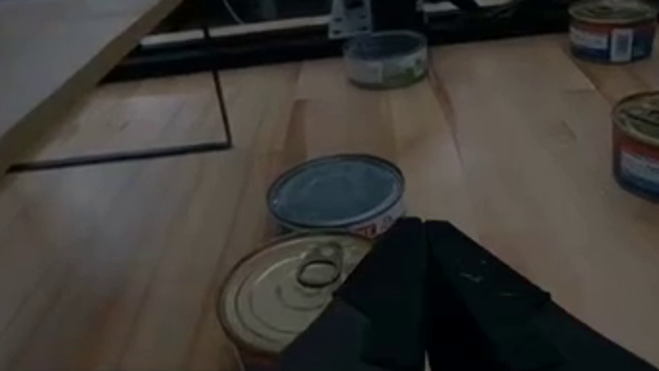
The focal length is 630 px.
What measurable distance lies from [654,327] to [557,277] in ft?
0.18

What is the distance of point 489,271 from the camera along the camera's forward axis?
83 millimetres

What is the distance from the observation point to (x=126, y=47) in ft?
1.15

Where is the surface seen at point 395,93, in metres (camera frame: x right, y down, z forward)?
(0.063, -0.087, 0.589)

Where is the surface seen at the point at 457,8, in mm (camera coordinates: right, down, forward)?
(151, -209, 719)

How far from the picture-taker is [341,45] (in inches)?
27.60

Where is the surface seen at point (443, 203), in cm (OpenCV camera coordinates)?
(7.6, 1.2, 41.4)

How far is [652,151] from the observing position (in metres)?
0.37

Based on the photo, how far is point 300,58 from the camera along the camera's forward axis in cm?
71.3

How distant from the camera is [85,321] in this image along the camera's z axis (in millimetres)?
367

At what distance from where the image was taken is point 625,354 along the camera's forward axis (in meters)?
0.06

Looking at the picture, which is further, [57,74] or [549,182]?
[549,182]

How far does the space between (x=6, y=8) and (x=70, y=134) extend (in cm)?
18.4

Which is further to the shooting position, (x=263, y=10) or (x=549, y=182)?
(x=263, y=10)

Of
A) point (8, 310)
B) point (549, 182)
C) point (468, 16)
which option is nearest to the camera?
point (8, 310)

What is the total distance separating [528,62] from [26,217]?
0.47 m

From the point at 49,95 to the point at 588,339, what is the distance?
9.98 inches

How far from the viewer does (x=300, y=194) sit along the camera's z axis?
0.39 m

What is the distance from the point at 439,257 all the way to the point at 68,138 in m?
0.58

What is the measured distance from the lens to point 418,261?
0.09 m

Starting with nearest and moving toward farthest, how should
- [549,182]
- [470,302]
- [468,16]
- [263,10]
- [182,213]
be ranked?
[470,302] → [549,182] → [182,213] → [468,16] → [263,10]

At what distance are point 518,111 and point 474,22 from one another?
20.2 centimetres

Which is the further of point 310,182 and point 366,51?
point 366,51
